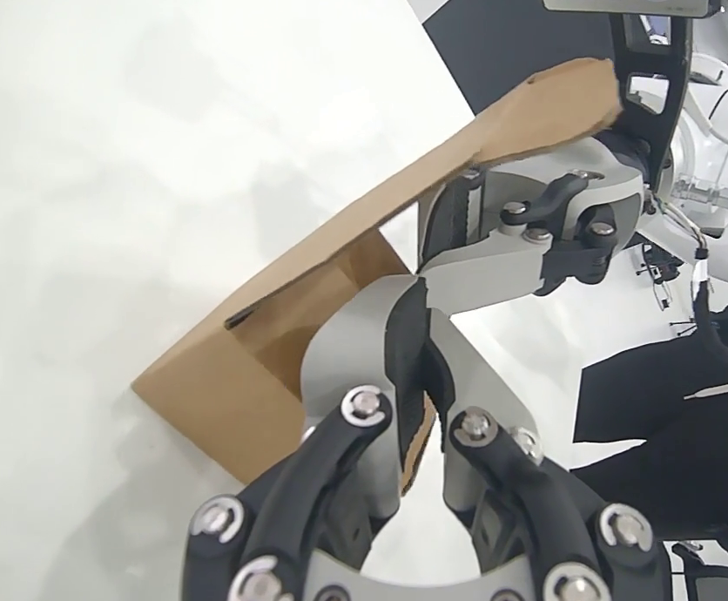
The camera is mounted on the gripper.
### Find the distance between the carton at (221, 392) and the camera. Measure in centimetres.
~15.1 centimetres

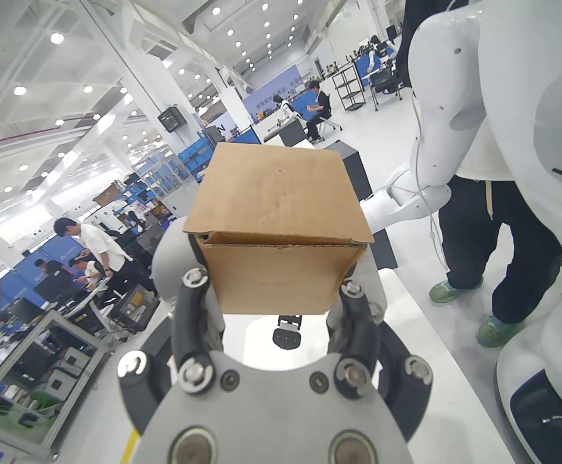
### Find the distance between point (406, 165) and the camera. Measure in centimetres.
~45.0 centimetres

